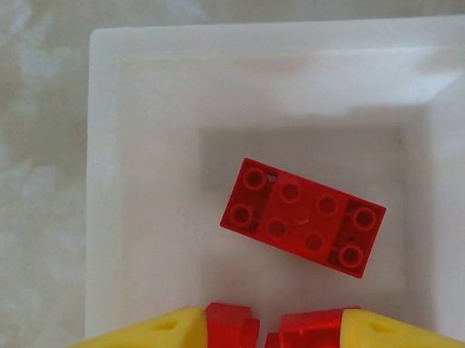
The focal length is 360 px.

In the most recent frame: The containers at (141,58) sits 82 millimetres from the gripper's fingertips.
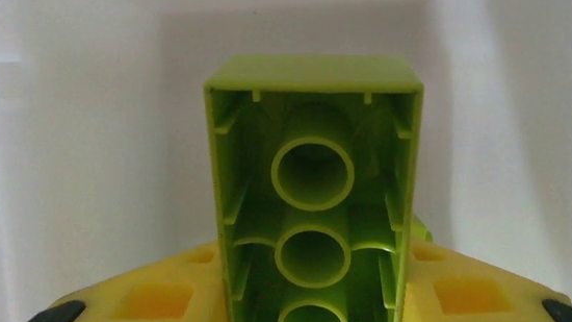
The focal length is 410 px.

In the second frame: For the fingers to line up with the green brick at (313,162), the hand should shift 1 millimetre to the right.
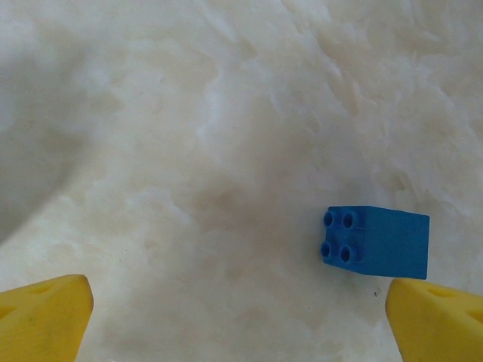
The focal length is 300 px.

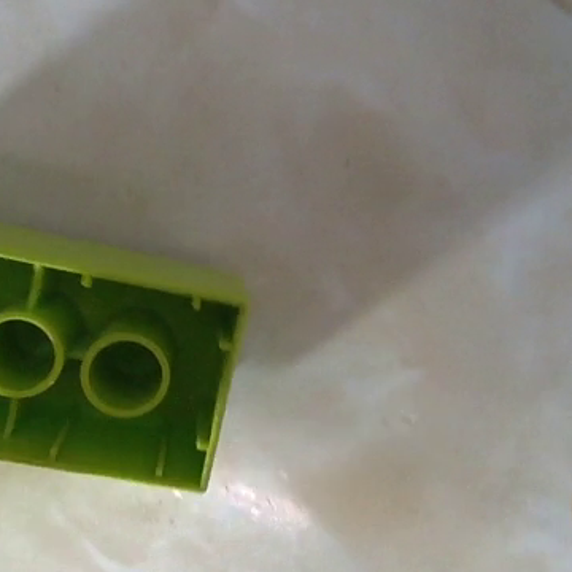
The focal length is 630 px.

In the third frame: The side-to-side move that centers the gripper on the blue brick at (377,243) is 64 millimetres to the right.
